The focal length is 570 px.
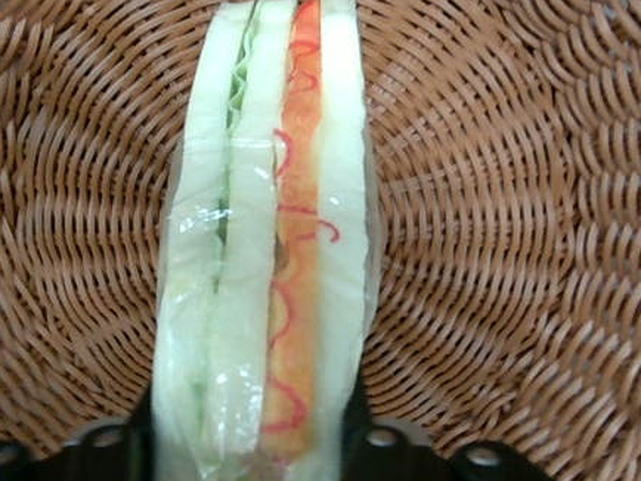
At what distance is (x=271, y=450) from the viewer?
0.402ft

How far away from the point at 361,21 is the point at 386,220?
0.074m

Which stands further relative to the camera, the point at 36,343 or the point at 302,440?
the point at 36,343

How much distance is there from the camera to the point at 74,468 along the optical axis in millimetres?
108

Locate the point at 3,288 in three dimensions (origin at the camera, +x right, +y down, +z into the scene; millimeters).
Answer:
(-128, 19, 228)

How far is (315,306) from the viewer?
13.2 centimetres

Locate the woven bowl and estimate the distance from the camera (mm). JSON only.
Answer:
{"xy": [567, 185], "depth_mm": 217}

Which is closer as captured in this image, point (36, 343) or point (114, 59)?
point (114, 59)

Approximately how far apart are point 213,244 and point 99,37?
0.390ft

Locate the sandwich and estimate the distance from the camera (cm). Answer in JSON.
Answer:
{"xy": [269, 260], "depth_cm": 13.4}

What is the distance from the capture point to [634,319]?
0.202 metres

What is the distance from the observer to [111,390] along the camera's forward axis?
0.247 meters

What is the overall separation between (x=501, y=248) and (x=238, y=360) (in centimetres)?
13.1

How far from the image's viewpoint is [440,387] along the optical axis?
0.241 meters

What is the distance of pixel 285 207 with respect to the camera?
138mm

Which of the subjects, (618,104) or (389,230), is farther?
(389,230)

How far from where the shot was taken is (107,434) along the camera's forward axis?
0.390 ft

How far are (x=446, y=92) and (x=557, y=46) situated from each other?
0.130 ft

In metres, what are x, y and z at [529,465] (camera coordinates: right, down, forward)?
(0.039, 0.042, 0.109)
